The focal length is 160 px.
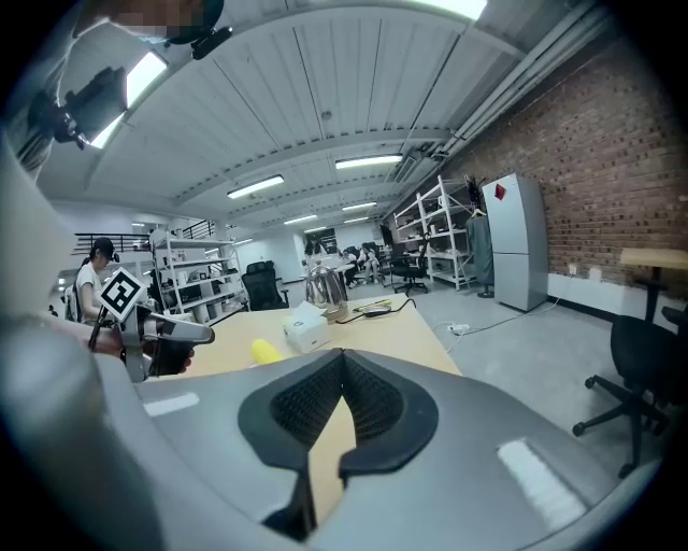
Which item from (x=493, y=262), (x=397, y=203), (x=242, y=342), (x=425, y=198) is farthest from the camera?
(x=397, y=203)

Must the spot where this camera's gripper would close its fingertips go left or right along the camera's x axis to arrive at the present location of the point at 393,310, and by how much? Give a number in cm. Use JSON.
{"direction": "right", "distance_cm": 17.9}

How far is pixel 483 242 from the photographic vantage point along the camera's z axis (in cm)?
183.7

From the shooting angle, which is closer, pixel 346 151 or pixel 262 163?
pixel 262 163

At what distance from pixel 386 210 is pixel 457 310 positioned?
12.660 ft

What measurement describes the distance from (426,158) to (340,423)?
382.0cm

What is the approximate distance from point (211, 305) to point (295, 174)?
327.4 cm

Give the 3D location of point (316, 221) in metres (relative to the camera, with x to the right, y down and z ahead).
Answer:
(-0.923, -1.503, 4.778)

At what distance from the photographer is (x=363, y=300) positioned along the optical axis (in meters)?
0.751

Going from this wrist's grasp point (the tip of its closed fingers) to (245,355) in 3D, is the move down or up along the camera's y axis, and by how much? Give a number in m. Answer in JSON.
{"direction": "down", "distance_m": 0.199}

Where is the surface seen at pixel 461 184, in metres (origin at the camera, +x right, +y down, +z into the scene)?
(2.039, -1.539, 2.372)

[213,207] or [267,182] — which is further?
[213,207]

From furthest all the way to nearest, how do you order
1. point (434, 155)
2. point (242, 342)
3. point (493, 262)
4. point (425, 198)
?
point (425, 198) → point (434, 155) → point (493, 262) → point (242, 342)

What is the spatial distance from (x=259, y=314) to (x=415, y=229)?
4.463 metres

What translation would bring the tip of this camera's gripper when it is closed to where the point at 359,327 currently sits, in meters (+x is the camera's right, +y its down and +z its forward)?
(0.046, 0.125, 0.392)

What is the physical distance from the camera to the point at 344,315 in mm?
599

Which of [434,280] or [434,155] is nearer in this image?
[434,155]

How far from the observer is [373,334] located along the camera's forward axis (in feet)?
1.463

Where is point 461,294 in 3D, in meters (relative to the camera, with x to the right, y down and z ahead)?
(1.829, 0.374, 2.298)

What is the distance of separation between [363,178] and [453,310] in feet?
12.131

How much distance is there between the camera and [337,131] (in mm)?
2050

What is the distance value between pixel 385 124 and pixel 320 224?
3234 millimetres

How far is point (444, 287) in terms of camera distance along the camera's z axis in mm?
2799

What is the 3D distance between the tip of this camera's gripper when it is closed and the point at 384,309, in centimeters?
49.8

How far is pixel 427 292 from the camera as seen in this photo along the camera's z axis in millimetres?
2789

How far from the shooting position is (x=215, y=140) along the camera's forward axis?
1.484 m

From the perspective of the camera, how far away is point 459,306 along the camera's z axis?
6.443 feet
